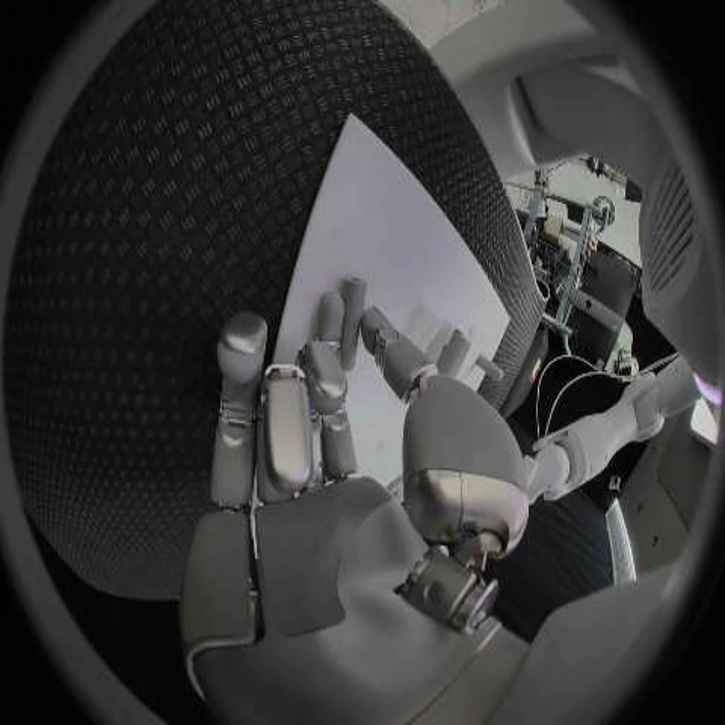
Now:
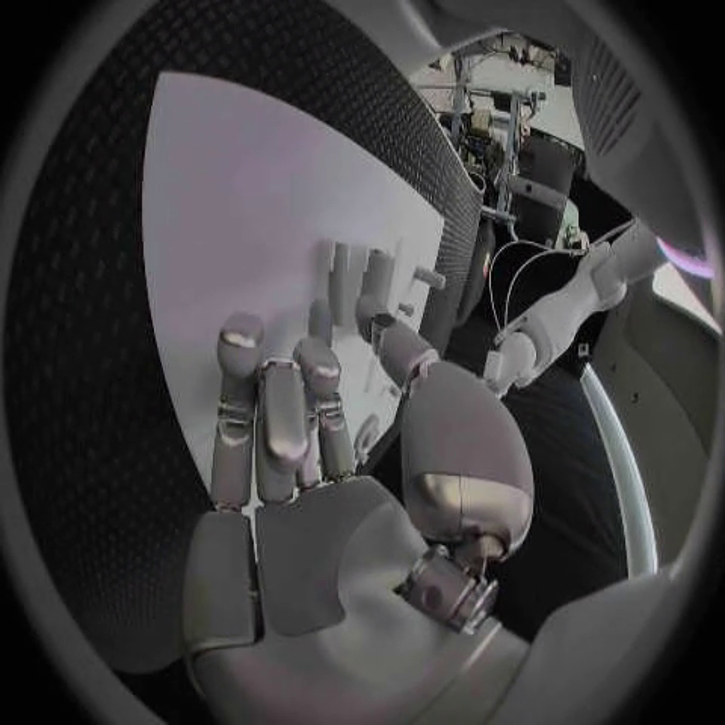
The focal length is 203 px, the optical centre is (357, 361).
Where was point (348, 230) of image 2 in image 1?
[439, 304]
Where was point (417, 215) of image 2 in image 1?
[490, 308]
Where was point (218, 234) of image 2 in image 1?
[354, 265]
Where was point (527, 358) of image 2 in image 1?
[561, 473]
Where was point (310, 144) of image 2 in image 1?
[430, 225]
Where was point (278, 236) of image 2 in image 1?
[393, 288]
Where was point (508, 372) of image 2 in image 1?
[539, 481]
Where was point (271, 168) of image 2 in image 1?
[402, 233]
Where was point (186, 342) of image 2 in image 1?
[301, 334]
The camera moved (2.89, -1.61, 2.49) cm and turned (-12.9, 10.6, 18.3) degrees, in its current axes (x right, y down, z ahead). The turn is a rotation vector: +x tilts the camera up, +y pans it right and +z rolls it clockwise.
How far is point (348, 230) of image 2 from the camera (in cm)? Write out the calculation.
Same point in image 1: (439, 304)
Lens distortion: too large to triangulate
Depth ≈ 15.0 cm
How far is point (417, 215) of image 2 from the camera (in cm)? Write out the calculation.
Same point in image 1: (490, 308)
Lens distortion: too large to triangulate
Depth ≈ 22.6 cm
